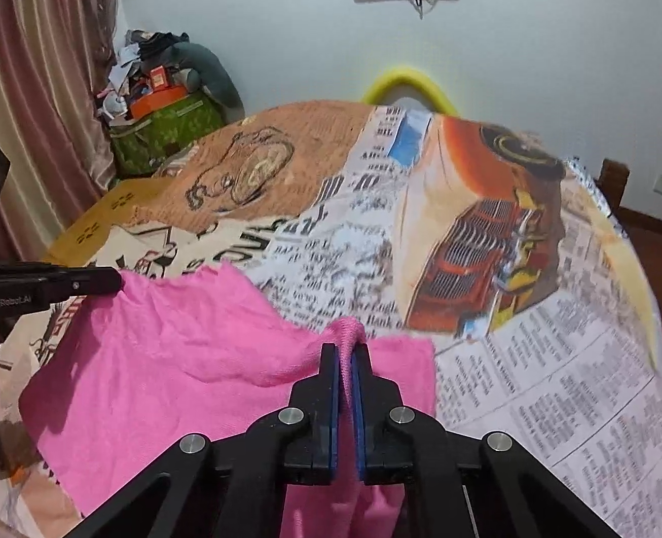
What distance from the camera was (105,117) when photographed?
1.308m

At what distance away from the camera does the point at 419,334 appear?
0.606 ft

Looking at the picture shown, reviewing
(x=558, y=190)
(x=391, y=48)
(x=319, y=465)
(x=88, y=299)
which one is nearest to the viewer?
(x=319, y=465)

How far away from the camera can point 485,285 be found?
194 mm

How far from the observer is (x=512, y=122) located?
3.381ft

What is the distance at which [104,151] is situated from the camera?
138.8 cm

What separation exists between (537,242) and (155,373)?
1.157 ft

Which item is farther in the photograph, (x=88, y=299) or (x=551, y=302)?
(x=88, y=299)

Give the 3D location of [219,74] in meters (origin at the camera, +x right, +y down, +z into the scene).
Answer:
(-0.565, -0.981, 1.283)

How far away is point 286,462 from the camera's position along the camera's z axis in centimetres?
6.2

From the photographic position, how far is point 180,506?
4.2 centimetres

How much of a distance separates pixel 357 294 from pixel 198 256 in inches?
7.25

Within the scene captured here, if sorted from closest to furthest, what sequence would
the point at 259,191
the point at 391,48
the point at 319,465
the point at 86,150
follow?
the point at 319,465
the point at 259,191
the point at 391,48
the point at 86,150

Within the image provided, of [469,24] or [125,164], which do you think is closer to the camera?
[469,24]

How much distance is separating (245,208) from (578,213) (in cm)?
47.1

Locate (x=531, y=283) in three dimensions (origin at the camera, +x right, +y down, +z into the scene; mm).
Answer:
(141, 9, 187)

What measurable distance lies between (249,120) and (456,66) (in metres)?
0.890

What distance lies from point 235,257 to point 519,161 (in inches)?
16.44

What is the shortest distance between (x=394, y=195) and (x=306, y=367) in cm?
19.7

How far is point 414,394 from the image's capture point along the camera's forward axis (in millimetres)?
132

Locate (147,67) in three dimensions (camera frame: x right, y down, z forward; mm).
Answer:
(-958, -1055, 1167)

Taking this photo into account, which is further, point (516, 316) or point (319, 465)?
point (516, 316)

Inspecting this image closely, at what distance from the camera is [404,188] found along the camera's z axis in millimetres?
314
